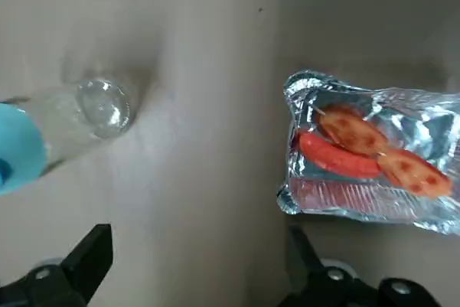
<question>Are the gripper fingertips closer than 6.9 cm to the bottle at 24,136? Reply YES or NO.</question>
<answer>NO</answer>
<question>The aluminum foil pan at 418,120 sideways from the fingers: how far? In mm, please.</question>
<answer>Looks like 233 mm to the right.</answer>
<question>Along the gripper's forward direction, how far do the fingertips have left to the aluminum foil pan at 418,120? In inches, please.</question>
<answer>Around 7 in forward.</answer>
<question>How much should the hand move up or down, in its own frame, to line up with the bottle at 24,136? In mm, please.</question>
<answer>The gripper should go 40 mm up.</answer>
